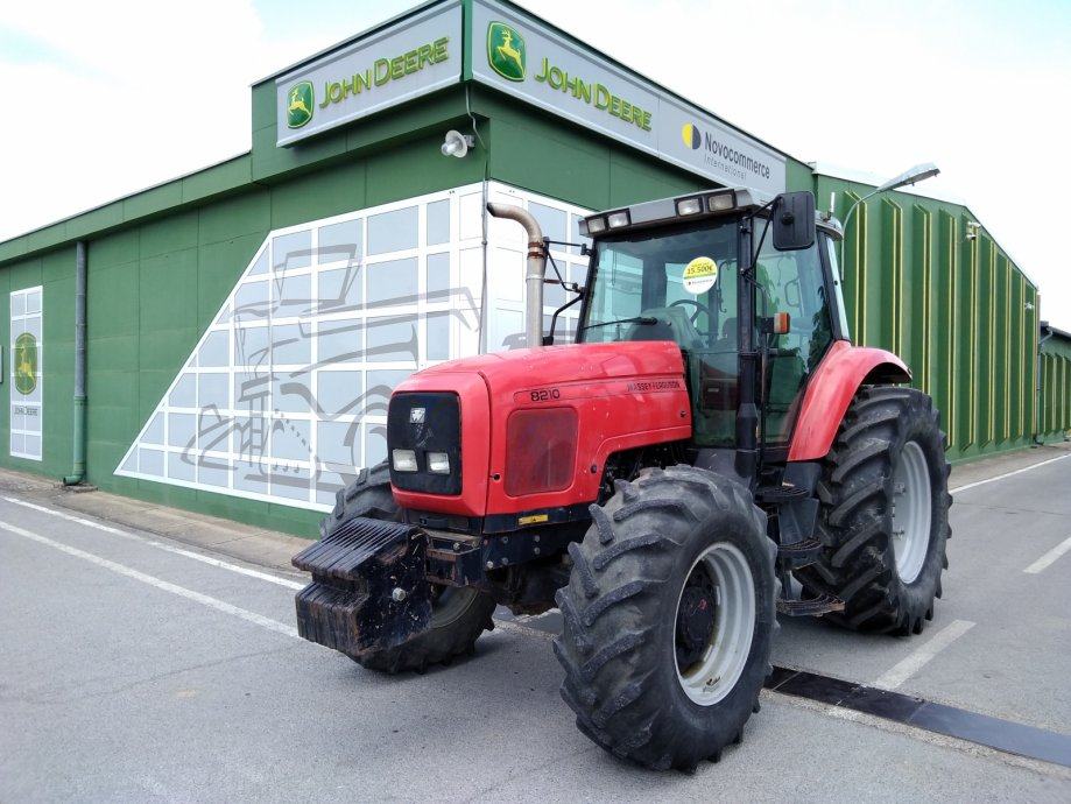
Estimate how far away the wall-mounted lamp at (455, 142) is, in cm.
753.1
